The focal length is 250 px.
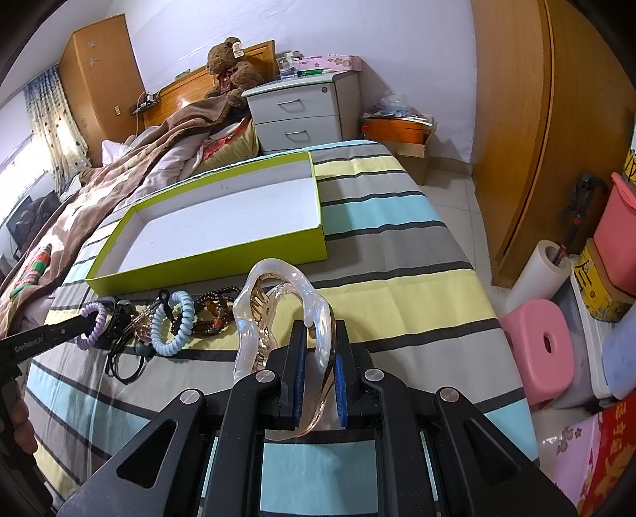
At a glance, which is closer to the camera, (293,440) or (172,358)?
(293,440)

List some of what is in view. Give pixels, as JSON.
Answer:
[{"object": "pink stool", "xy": [541, 346]}]

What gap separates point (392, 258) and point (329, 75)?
92.7cm

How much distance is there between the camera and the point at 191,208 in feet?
0.953

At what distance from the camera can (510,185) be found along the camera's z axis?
52.0 centimetres

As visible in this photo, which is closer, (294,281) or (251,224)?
(294,281)

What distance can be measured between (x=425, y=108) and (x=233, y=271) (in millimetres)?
1320

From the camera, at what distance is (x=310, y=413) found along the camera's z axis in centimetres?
8.7

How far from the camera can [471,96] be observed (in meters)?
0.826

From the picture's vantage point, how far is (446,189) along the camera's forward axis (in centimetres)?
107.4

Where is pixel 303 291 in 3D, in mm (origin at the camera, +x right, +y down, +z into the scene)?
(-6, 12, 119)

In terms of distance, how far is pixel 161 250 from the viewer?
240mm

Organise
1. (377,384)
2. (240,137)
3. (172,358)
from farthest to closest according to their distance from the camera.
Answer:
(240,137) → (172,358) → (377,384)

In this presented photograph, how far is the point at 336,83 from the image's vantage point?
0.728 metres

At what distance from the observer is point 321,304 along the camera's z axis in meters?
0.107

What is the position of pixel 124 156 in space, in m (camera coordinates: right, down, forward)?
(-1.154, -0.665, 1.016)

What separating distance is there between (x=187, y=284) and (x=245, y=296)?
4.52 inches

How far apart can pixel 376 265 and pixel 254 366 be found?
117 mm
